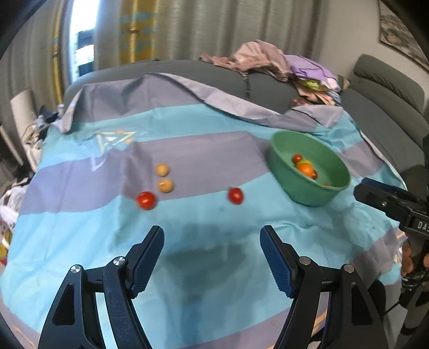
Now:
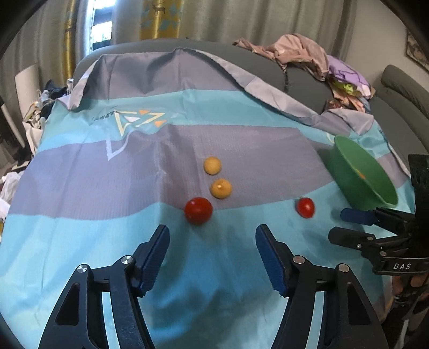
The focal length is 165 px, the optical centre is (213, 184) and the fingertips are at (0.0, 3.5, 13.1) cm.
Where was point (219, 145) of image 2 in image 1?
[172, 153]
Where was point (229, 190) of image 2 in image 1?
[170, 186]
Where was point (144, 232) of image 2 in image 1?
[109, 216]
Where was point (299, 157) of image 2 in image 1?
[241, 155]
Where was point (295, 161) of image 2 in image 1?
[235, 159]
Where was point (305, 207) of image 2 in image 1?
[234, 196]
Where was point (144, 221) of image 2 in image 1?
[111, 208]
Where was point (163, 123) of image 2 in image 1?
[131, 141]
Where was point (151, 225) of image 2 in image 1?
[113, 210]
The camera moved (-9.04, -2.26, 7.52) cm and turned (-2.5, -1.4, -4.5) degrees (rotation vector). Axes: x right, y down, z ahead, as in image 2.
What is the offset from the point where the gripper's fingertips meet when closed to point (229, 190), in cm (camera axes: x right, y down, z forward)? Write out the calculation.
Same point in image 1: (170, 186)
Lens distortion: small
Without the rotation = (170, 186) rotated by (2.5, 1.4, 4.5) degrees = (174, 176)
Shift in x = 174 − 229 = -55 px
Pixels from centre = 174 − 213 = -39 px
Depth = (focal length × move right − pixels from centre × move ahead) ÷ shift = (165 × (-9.04) − (-39) × 7.52) ÷ (-55) = (-1491.6 − (-293.28)) ÷ (-55) = -1198.32 ÷ (-55) = 21.8 cm
Right of the camera = (x − centre x) × depth ÷ focal length = (229 − 213) × 21.8 ÷ 165 = 2.1 cm
Down from the camera = (y − centre y) × depth ÷ focal length = (190 − 184) × 21.8 ÷ 165 = 0.8 cm
Offset = (right, down, depth) − fingertips = (2.1, 0.8, 21.8) − (0.0, 3.5, 13.1) = (2.1, -2.7, 8.7) cm
Between the fingers? no
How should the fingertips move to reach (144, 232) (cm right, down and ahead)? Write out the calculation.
Same point in image 1: (109, 216)
Lens distortion: large, but it has little effect on this depth
Without the rotation = (109, 216) rotated by (2.5, 1.4, 4.5) degrees = (113, 200)
Shift in y = 200 − 232 = -32 px
Pixels from centre = 200 − 184 = 16 px
Depth = (focal length × move down − pixels from centre × move ahead) ÷ shift = (165 × (-2.26) − 16 × 7.52) ÷ (-32) = (-372.9 − 120.32) ÷ (-32) = -493.22 ÷ (-32) = 15.4 cm
Right of the camera ≈ -7.2 cm
Down from the camera ≈ 5.0 cm
Offset = (right, down, depth) − fingertips = (-7.2, 5.0, 15.4) − (0.0, 3.5, 13.1) = (-7.2, 1.5, 2.3) cm
Between the fingers? no
